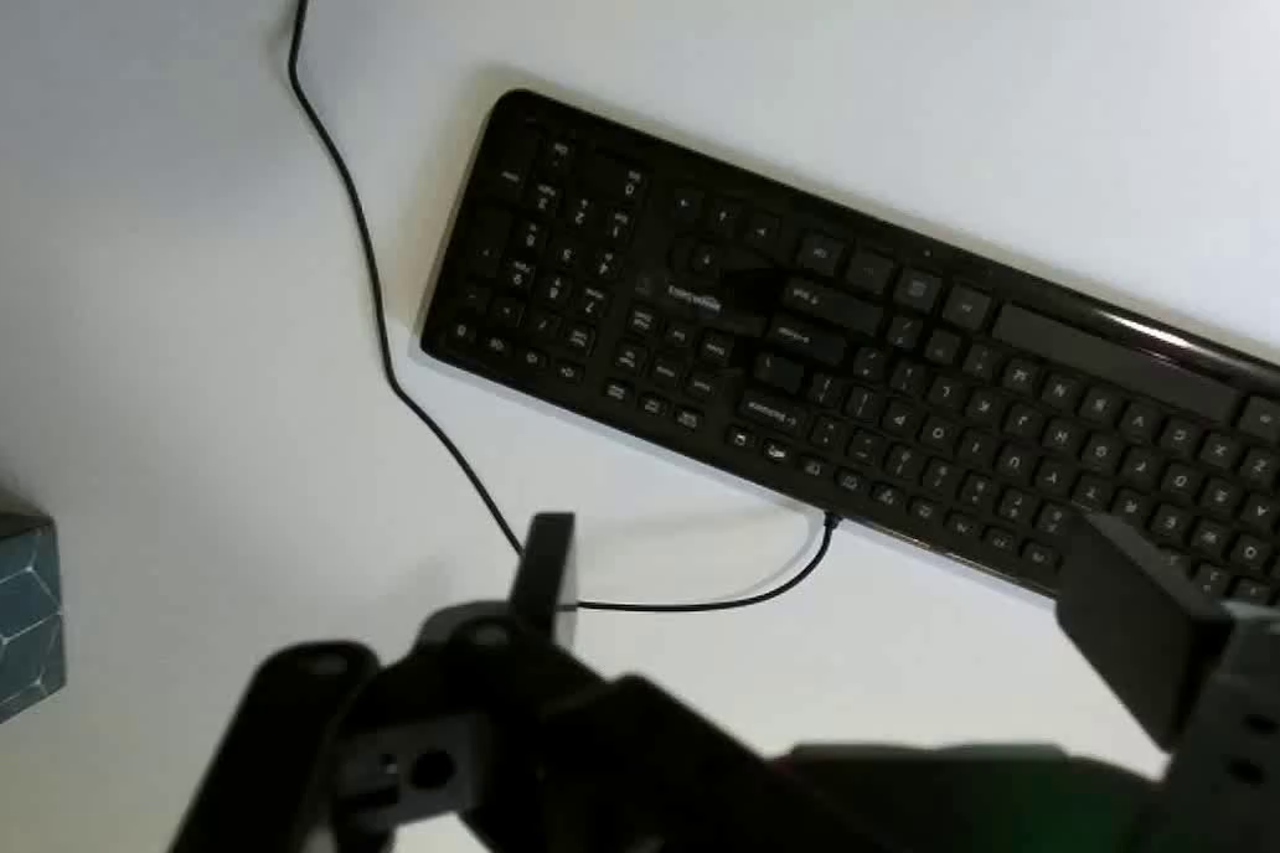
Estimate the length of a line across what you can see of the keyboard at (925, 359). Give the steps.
Physical size: about 13.7 cm
Opposite edges: (865, 524), (966, 250)
Size in the image = sqrt((966 - 865)^2 + (524 - 250)^2) = 292 px
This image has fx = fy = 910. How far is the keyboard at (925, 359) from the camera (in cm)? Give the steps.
Distance = focal length * physical size / size in the image = 910 * 13.7 / 292 = 42.7 cm
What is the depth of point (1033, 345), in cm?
41.7
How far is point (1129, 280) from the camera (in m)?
0.418
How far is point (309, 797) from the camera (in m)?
0.087
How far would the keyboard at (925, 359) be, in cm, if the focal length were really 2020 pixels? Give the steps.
Distance = focal length * physical size / size in the image = 2020 * 13.7 / 292 = 94.8 cm
